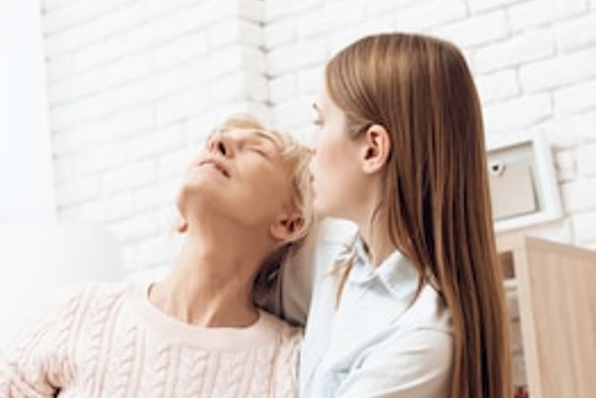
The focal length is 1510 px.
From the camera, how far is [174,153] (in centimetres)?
386

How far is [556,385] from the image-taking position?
290cm

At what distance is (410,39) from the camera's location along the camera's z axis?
4.85 ft

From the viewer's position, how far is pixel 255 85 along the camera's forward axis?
3.81m

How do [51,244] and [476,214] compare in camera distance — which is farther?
[51,244]

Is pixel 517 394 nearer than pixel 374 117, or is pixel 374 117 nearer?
pixel 374 117

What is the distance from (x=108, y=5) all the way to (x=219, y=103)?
1.67 feet

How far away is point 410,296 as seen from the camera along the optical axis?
141 cm

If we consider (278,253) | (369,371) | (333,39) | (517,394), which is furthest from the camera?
(333,39)

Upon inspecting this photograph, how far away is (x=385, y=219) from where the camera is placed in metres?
1.44

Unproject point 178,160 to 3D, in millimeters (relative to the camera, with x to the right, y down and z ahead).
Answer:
(-304, -99, 3848)

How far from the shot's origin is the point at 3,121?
3.83m

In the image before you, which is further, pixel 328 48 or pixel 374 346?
pixel 328 48

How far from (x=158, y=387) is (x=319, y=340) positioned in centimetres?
16

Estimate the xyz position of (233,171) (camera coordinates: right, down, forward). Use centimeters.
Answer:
(-7, -3, 154)

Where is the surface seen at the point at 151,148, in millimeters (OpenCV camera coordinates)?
(-379, -130, 3908)

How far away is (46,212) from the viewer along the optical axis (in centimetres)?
385

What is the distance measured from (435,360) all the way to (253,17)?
2601 mm

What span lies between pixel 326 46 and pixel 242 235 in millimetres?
2251

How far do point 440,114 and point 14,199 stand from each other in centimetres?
248

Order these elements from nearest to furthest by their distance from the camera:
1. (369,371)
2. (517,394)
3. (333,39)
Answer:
(369,371)
(517,394)
(333,39)

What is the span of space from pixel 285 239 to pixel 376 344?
242mm

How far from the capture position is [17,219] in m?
3.78
